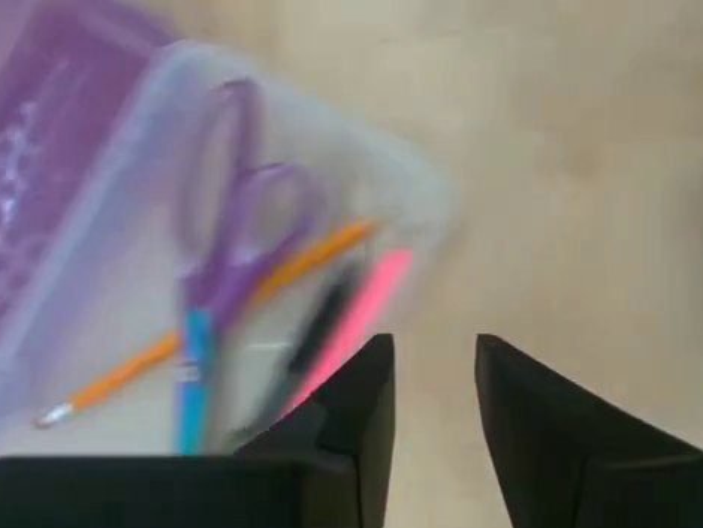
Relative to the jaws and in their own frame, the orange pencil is 3 cm left, 0 cm up and 10 cm forward.
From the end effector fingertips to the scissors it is 13 cm.
